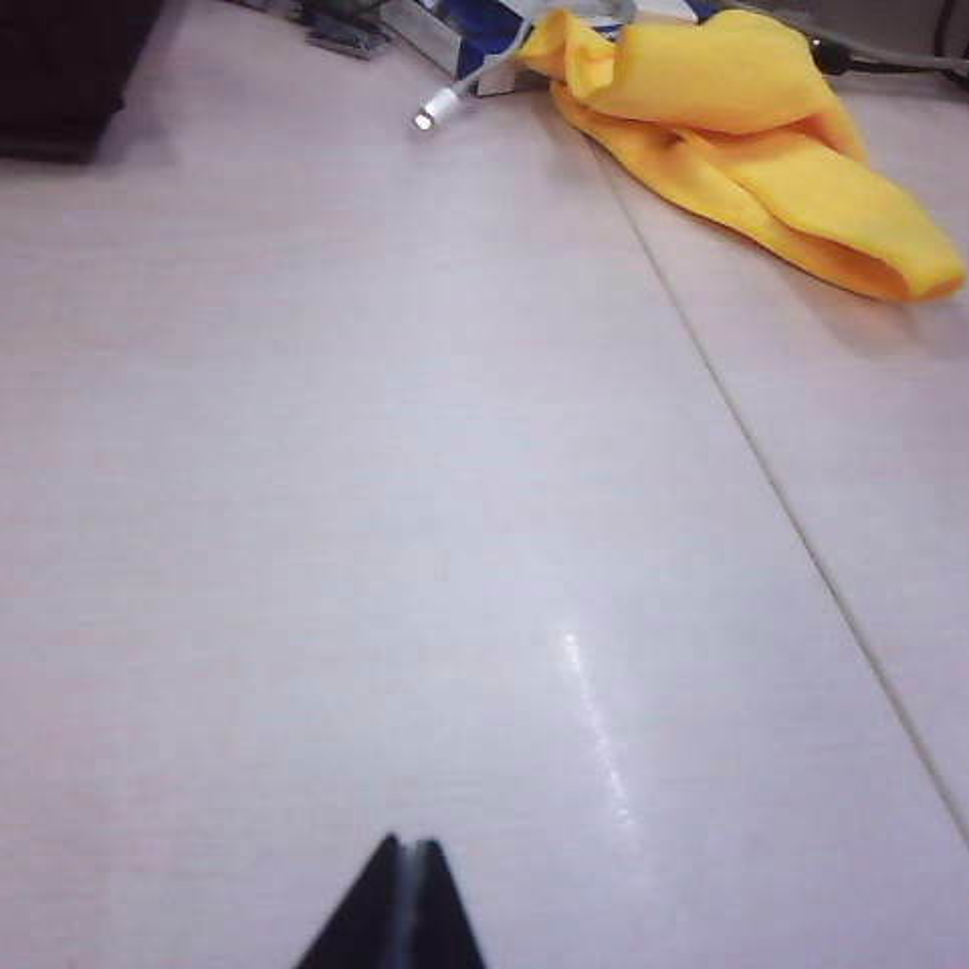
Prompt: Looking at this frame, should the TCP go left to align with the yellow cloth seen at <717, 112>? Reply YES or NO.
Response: NO.

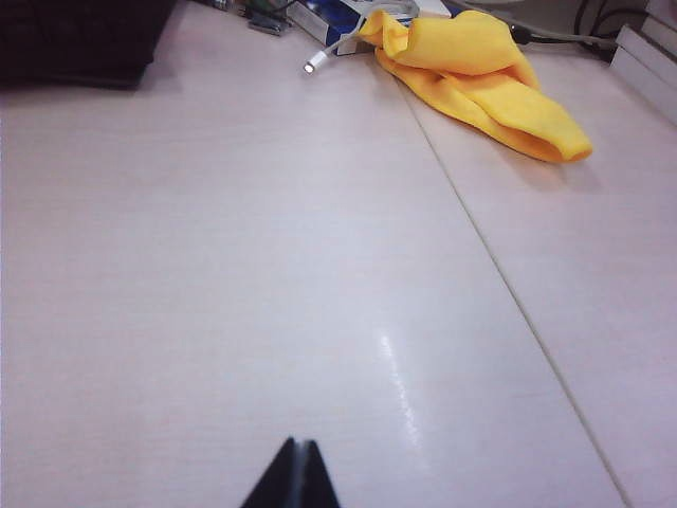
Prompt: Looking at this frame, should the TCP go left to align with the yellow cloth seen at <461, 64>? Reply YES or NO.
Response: NO.

